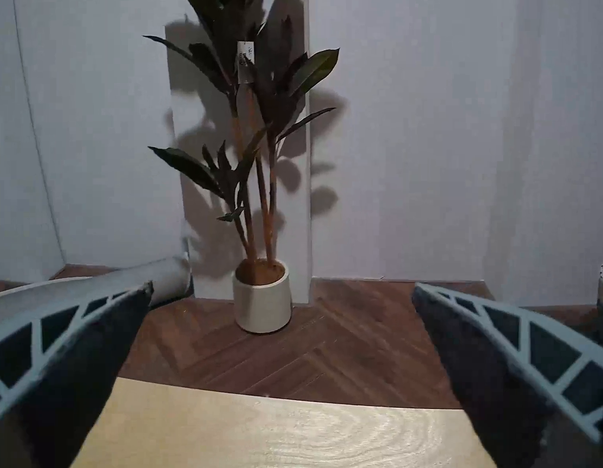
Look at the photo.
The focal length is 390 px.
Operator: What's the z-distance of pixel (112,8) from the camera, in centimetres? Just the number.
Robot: 135.6
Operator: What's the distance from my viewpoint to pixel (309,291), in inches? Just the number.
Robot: 65.6
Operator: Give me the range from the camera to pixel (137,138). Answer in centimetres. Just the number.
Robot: 159.1
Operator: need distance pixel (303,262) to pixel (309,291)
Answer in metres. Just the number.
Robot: 0.152
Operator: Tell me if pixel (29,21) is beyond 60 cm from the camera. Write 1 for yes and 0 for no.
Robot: 1
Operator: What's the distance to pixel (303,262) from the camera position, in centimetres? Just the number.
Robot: 159.0
